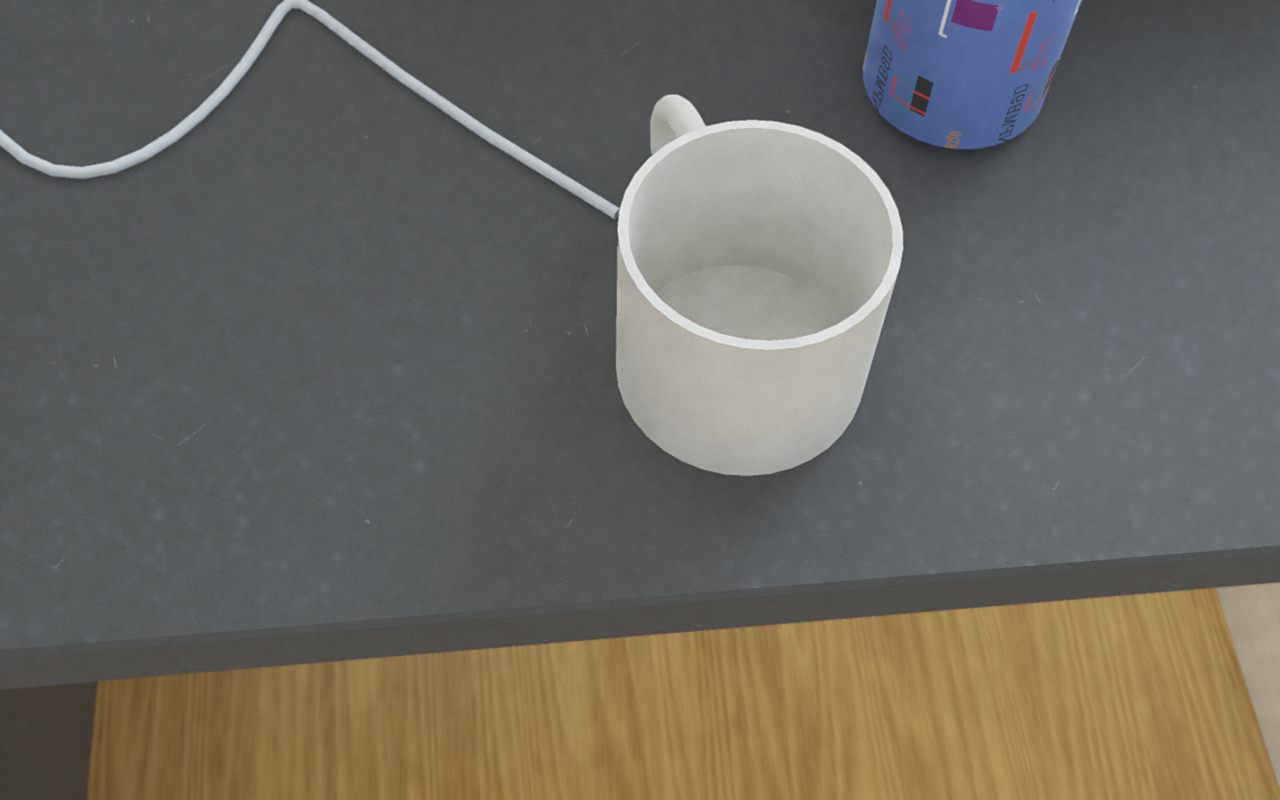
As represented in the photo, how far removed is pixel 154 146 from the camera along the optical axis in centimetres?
55.7

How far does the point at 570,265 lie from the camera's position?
53.8cm

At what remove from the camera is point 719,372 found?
0.443m

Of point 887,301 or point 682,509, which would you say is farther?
point 682,509

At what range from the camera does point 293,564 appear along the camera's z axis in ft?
1.561

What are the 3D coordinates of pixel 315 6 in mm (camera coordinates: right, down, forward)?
(-130, -157, 595)

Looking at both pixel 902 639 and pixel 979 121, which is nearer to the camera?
pixel 979 121

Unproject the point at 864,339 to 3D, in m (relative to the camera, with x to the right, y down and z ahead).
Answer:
(0.068, -0.018, 0.450)

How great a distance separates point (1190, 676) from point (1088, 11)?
0.946 m

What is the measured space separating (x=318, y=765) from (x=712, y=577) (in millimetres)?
947

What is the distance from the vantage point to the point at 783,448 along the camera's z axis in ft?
1.584

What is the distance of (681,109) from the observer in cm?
48.6

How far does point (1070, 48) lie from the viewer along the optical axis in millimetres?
598

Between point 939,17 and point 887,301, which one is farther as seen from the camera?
point 939,17

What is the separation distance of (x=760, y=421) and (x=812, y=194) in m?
0.081

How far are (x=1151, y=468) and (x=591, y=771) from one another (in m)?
0.913

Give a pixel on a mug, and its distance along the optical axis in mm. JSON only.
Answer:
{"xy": [749, 273], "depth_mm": 533}

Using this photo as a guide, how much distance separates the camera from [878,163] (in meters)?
0.565
